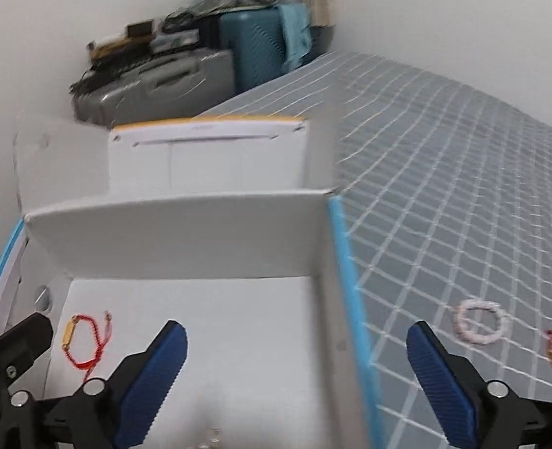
Query: depth of the surface at <274, 418>
I need it in cm. Answer in a sentence.
Result: From the lens, the surface at <274, 418> is about 22.2cm away.
Query: Which one is deeper in the image, the surface at <459, 84> or the surface at <327, 207>? Answer in a sentence.
Result: Comparing the surface at <459, 84> and the surface at <327, 207>, the more distant object is the surface at <459, 84>.
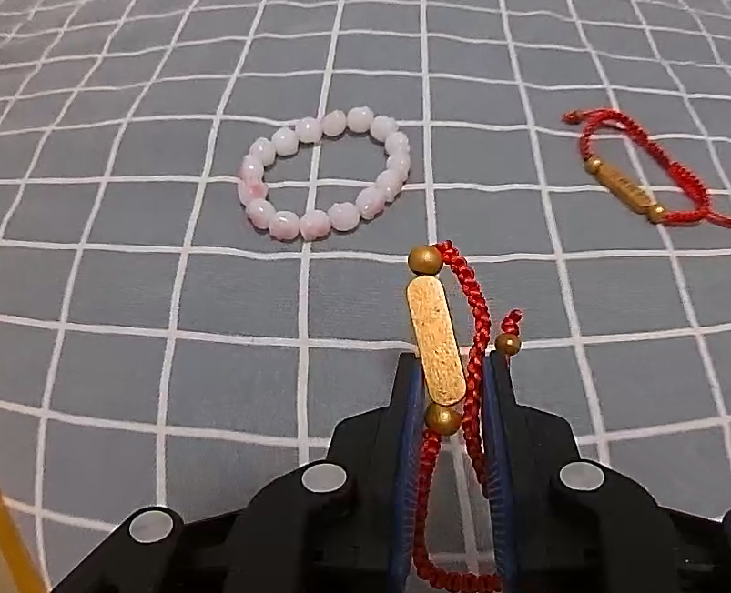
Query: depth of the surface at <20, 383>
I need it in cm. Answer in a sentence.
Result: From the lens, the surface at <20, 383> is about 18.5cm away.
Query: Which one is deeper in the image, the surface at <710, 306> or the surface at <412, 164>? Answer in a sentence.
Result: Comparing the surface at <710, 306> and the surface at <412, 164>, the more distant object is the surface at <412, 164>.
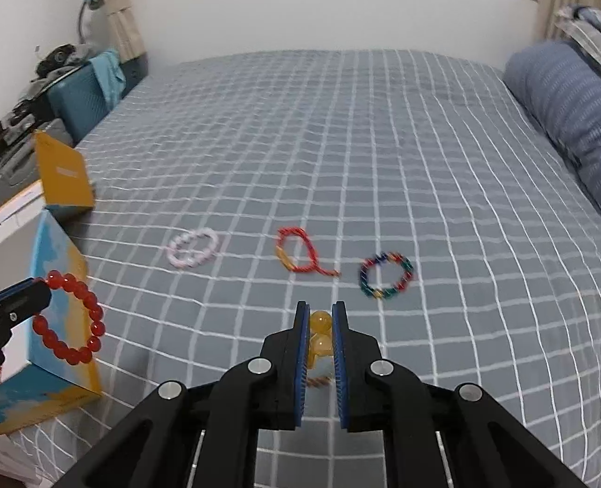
Query: depth of the surface at <327, 246>
I need it in cm. Answer in a sentence.
Result: From the lens, the surface at <327, 246> is about 35.5cm away.
Query: Which one is deeper in the image, the surface at <531, 60> or the surface at <242, 446>? Answer in a sentence.
Result: Comparing the surface at <531, 60> and the surface at <242, 446>, the more distant object is the surface at <531, 60>.
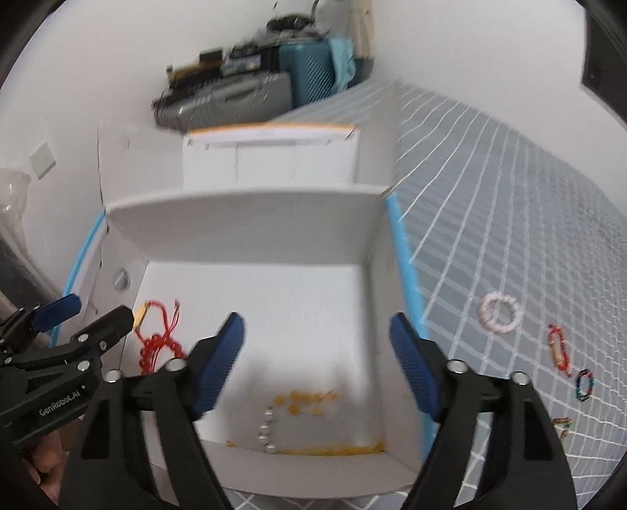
Query: depth of the surface at <213, 142>
I need it in cm. Answer in a sentence.
Result: From the lens, the surface at <213, 142> is about 39.1cm away.
Query: Which one is deeper in the image, the surface at <214, 321> or the surface at <229, 163>? Answer in a sentence.
Result: Comparing the surface at <214, 321> and the surface at <229, 163>, the more distant object is the surface at <229, 163>.
